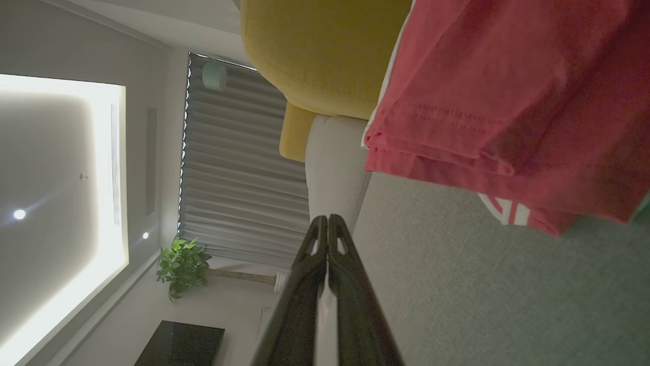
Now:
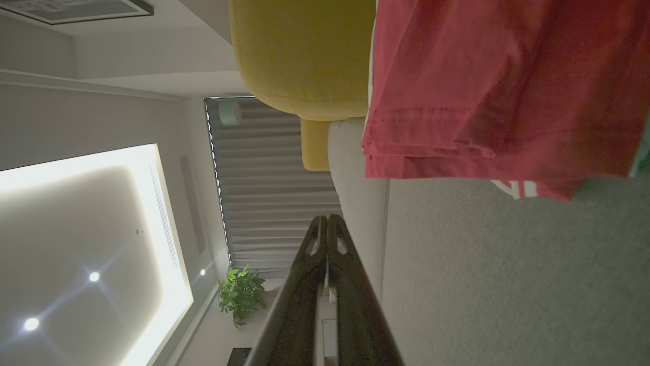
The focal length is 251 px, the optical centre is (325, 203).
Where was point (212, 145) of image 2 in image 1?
[187, 105]
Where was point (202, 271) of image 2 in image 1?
[145, 234]
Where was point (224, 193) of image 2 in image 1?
[187, 158]
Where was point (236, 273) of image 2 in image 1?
[182, 244]
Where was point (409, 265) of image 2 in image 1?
[372, 269]
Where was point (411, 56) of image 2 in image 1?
[448, 55]
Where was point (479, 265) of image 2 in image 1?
[448, 281]
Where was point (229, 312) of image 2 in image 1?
[166, 282]
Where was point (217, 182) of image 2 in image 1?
[183, 144]
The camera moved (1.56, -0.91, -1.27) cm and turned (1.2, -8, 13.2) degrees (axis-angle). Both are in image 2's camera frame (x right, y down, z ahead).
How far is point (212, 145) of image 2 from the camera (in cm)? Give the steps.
In image 1: (187, 105)
Lens distortion: small
Without the rotation = (187, 105) rotated by (-1.2, 8, -13.2) degrees = (214, 145)
Shift in x = 214 - 212 = 2 px, too small to triangulate
Depth by eye ~ 369.3 cm
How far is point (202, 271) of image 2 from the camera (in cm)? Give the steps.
In image 1: (145, 234)
Lens distortion: small
Without the rotation = (145, 234) rotated by (-1.2, 8, -13.2) degrees = (204, 270)
Shift in x = 204 - 202 = 2 px, too small to triangulate
Depth by eye ~ 384.9 cm
